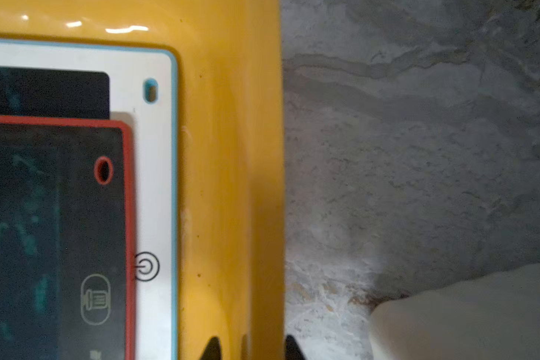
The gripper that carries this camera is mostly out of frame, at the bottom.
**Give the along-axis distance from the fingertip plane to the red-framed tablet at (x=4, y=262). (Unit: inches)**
0.7 in.

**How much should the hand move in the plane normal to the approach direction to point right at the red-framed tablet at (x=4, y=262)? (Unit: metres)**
Left by 0.102 m / up by 0.026 m.

